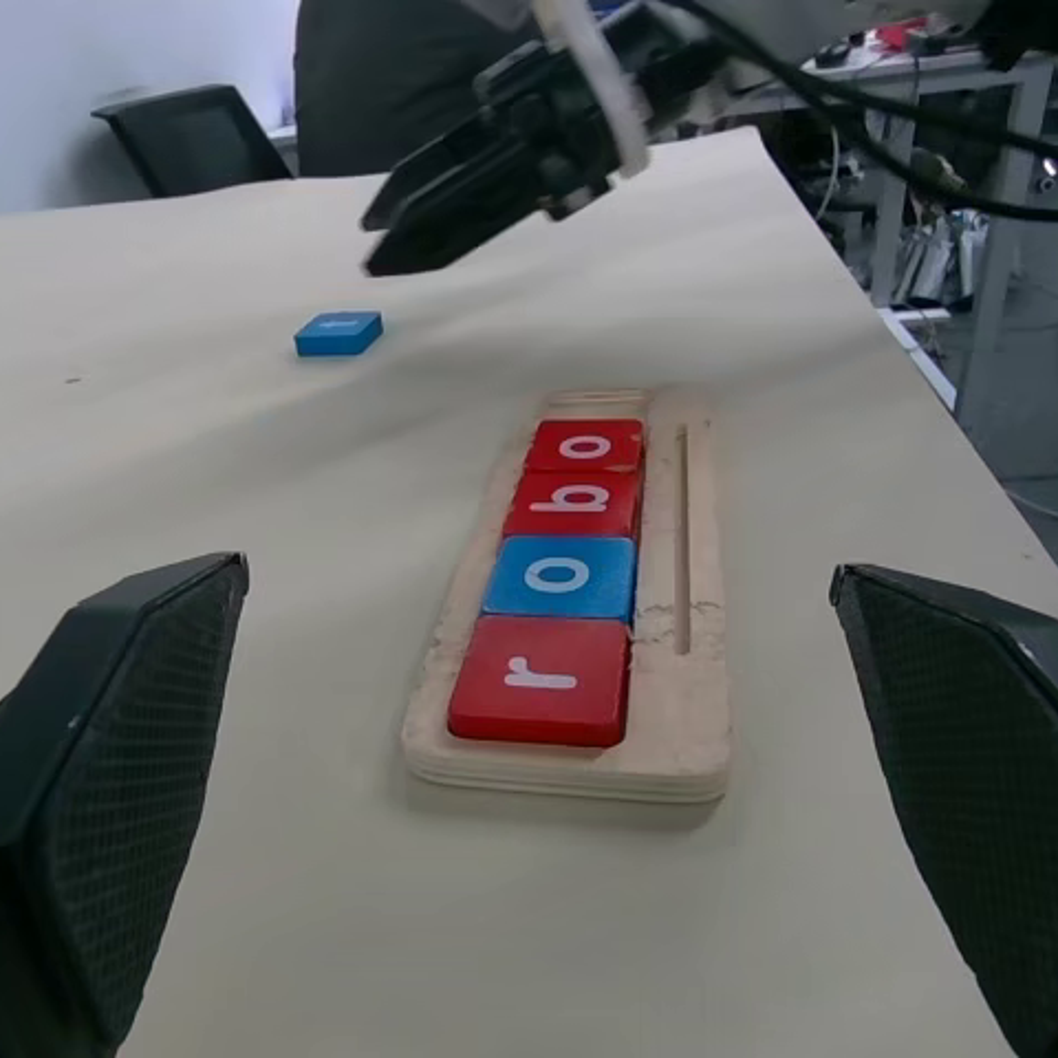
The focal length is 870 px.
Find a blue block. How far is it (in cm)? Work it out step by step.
Pixel: (545, 574)
Opposite edges: (494, 572), (633, 581)
Size in pixels = √((633 − 494)² + (581 − 572)²) = 139 px
Physical size ≈ 3.0 cm
Depth = focal length × physical size ÷ size in pixels = 870 × 3.0 ÷ 139 = 18.8 cm
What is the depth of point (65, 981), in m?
0.061
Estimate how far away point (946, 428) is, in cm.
24.7
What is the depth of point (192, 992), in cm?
11.0
